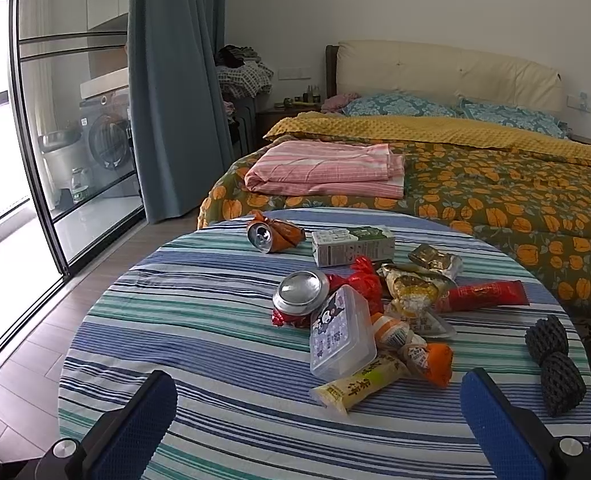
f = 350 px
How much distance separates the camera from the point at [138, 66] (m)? Somewhere near 1.534 m.
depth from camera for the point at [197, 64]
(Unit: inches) Roughly 72.2 in from the viewpoint.
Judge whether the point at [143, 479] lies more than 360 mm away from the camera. No.
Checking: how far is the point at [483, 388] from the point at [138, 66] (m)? Estimated: 1.952 m.
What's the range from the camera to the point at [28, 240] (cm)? It's 157.4 cm away.
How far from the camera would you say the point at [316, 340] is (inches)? Maybe 13.1 in.
